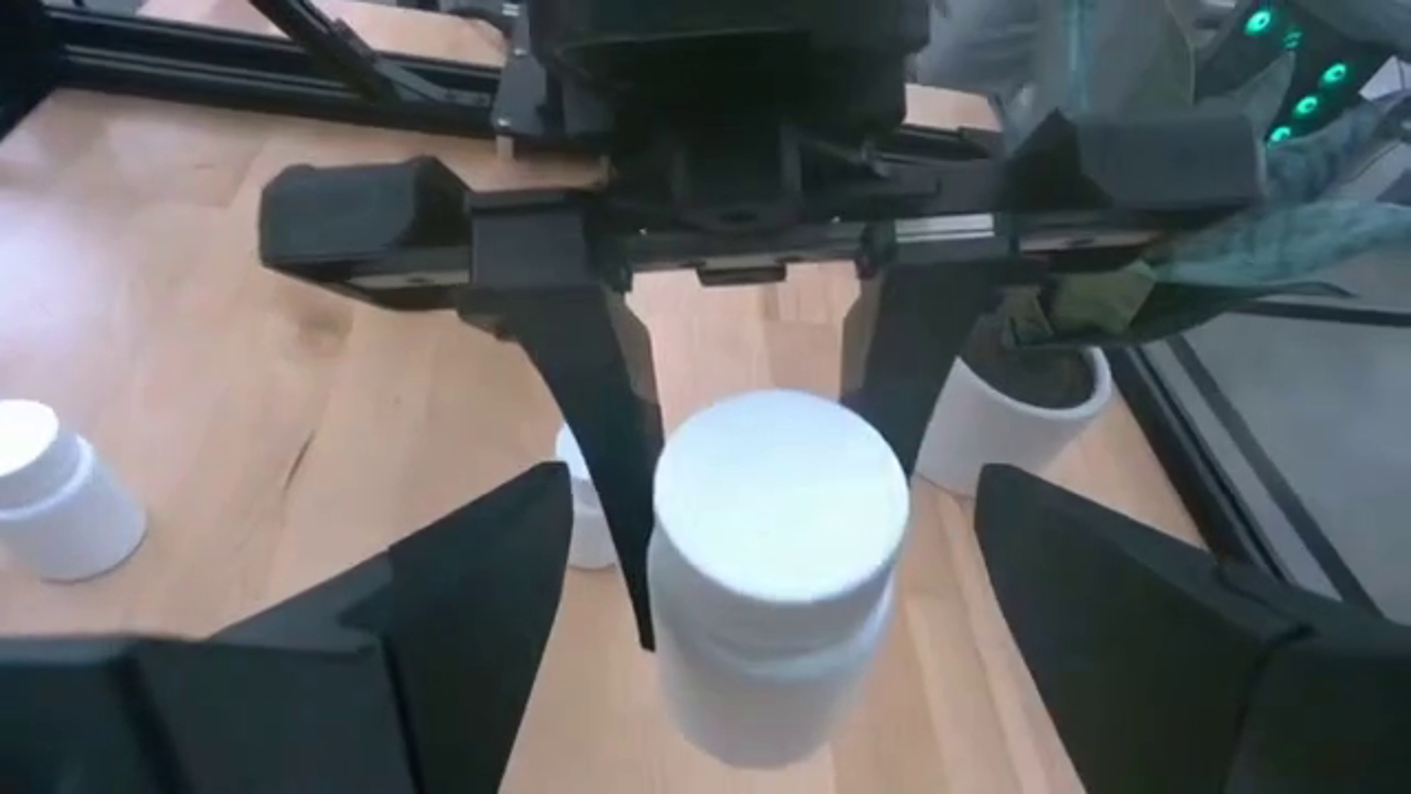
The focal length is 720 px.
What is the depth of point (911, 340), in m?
0.137
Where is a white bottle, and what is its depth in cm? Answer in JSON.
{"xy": [71, 517], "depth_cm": 25.8}
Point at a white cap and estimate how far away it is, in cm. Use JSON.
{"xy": [781, 481], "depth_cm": 9.9}
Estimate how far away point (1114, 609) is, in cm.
7.5
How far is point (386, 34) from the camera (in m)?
0.568
